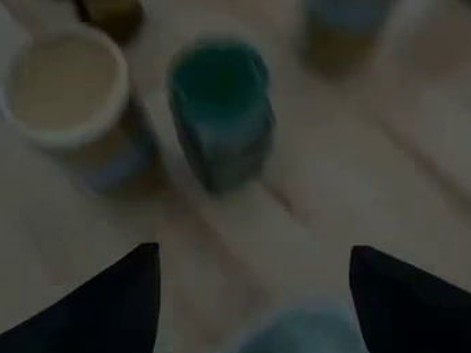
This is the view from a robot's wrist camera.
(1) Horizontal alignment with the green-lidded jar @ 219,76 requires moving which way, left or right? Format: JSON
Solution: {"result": "left"}
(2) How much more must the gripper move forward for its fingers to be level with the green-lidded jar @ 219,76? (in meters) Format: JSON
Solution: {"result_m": 0.101}
